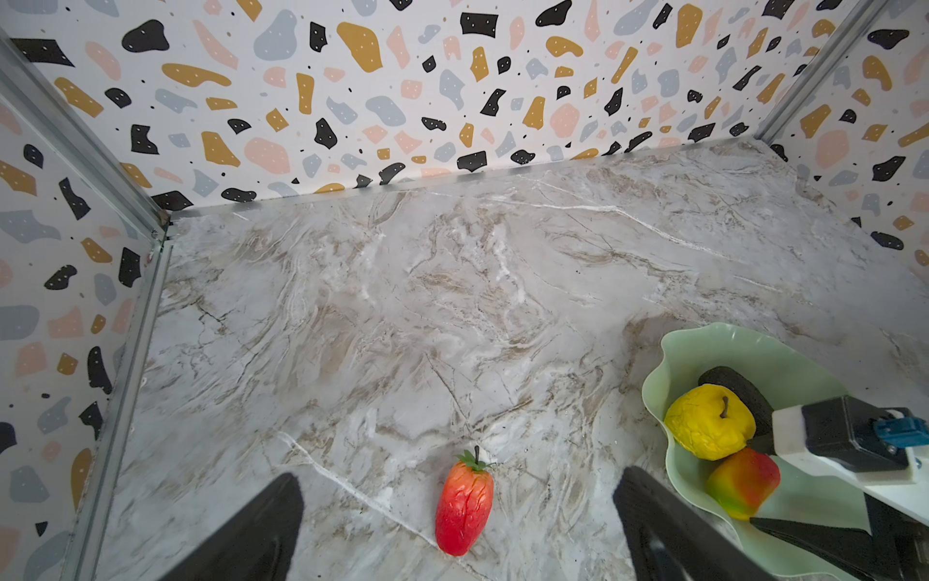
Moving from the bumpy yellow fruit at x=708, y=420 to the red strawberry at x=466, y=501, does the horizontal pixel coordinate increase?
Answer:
no
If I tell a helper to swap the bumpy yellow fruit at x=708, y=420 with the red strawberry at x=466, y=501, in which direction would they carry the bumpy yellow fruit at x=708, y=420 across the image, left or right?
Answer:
left
